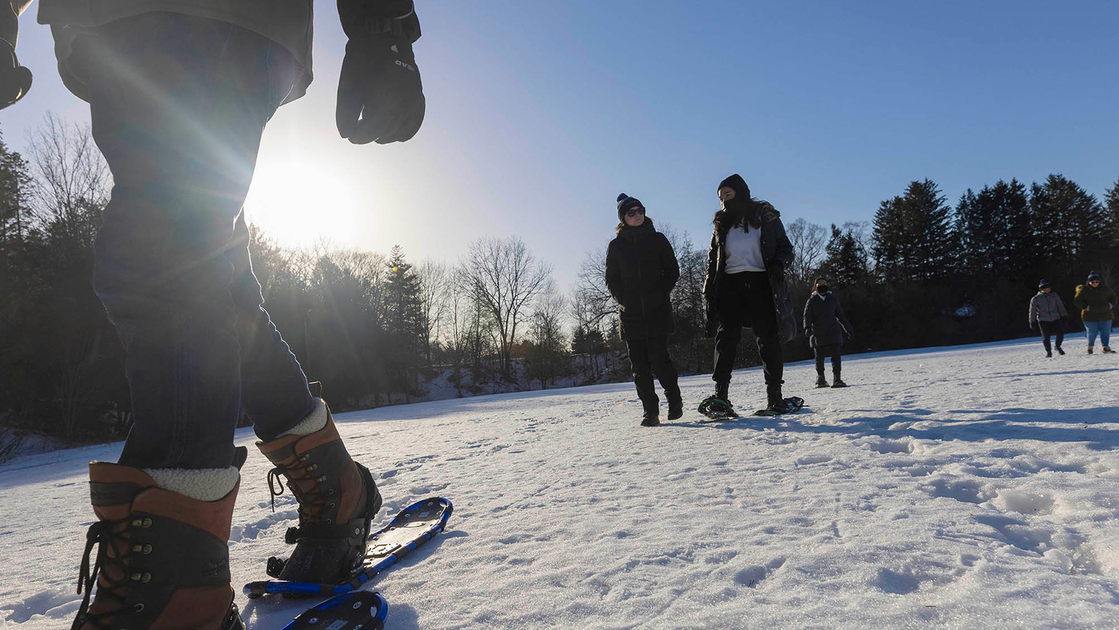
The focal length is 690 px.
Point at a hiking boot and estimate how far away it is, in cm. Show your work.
Location: (322, 504)
Opposite edges: (319, 401), (329, 583)
Apparent size = √((329 − 319)² + (583 − 401)²) = 182 px
Actual size ≈ 26.9 cm
Distance = focal length × actual size ÷ apparent size = 690 × 26.9 ÷ 182 = 102.0 cm
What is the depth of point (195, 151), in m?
0.80
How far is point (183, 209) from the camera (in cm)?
78.3
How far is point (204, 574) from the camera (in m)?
0.72
